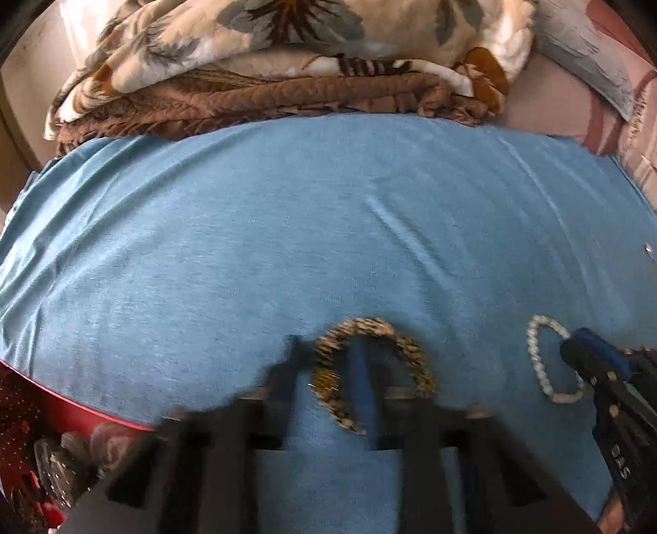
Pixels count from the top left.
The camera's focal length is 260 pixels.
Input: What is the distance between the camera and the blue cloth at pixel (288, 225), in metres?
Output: ~0.168 m.
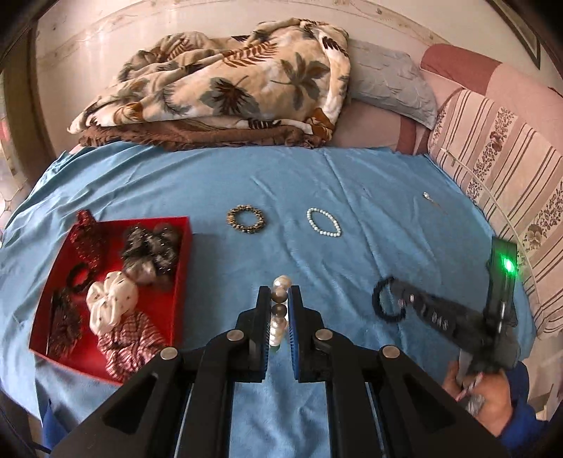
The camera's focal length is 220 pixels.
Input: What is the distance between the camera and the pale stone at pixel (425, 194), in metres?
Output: ~0.461 m.
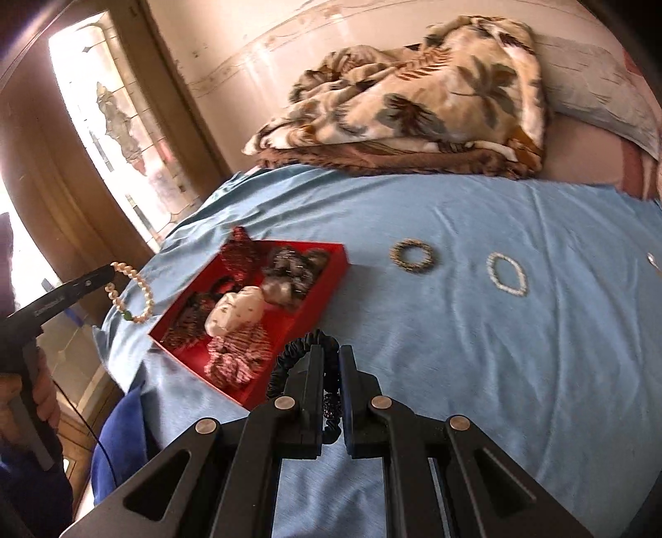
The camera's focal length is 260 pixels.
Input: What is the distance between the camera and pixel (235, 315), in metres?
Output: ~0.263 m.
